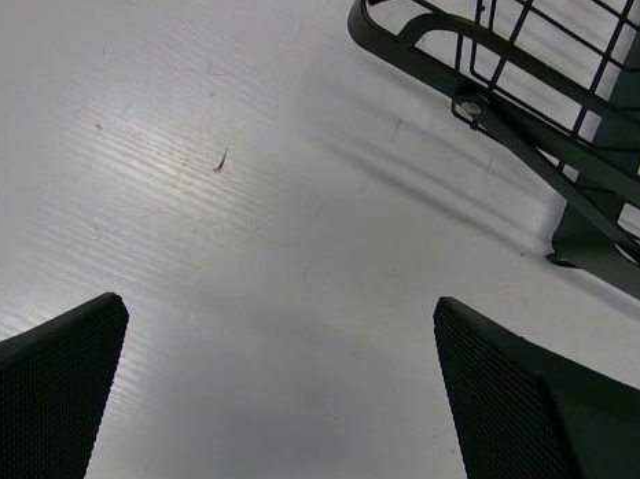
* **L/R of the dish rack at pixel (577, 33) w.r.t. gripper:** right
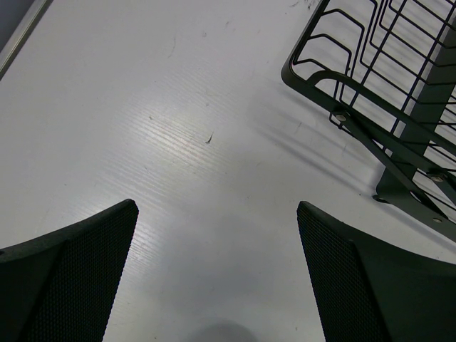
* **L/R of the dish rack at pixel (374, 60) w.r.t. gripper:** right
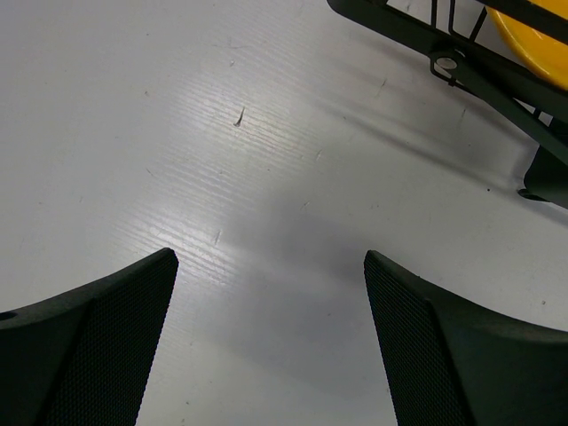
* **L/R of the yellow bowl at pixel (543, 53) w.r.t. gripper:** right
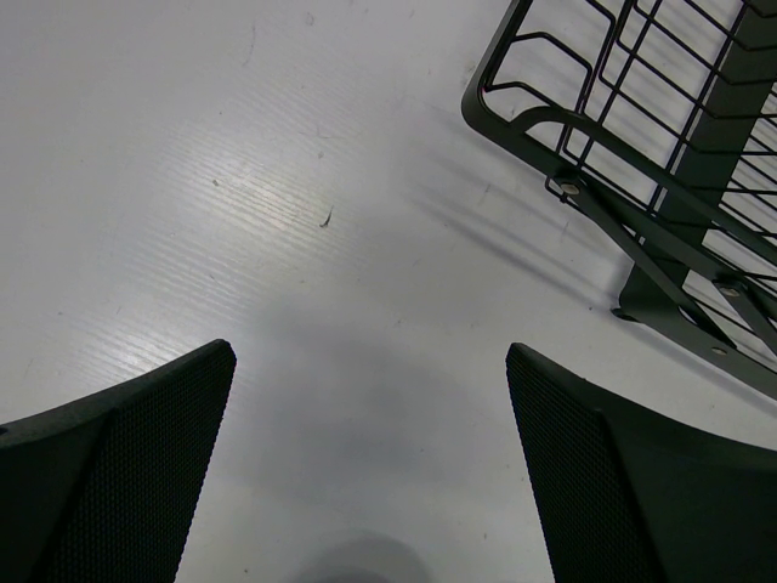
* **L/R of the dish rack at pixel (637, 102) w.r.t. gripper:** right
